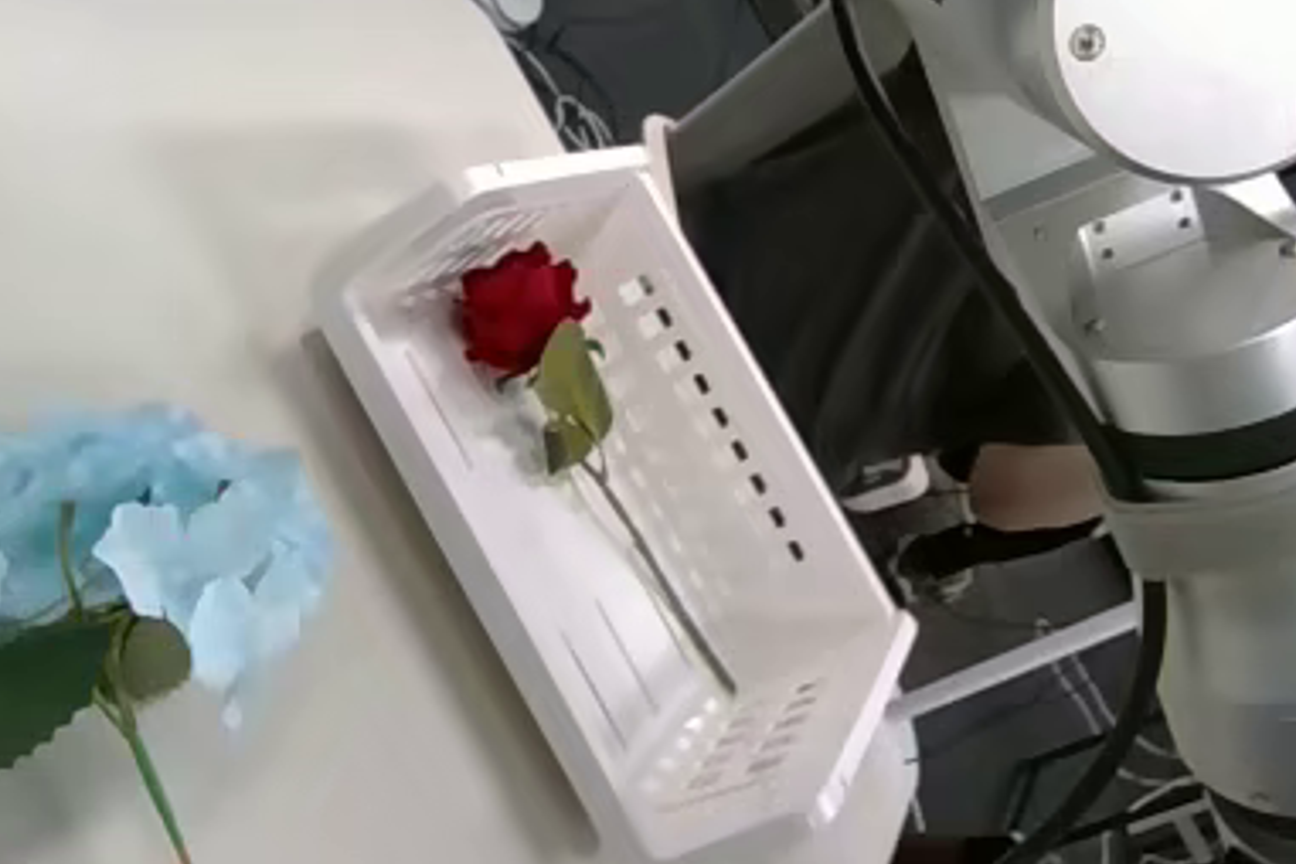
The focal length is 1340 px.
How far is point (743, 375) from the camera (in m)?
0.882
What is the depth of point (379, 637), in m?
0.625
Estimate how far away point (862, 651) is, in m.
0.843
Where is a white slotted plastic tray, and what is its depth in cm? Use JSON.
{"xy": [797, 610], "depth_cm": 88.4}
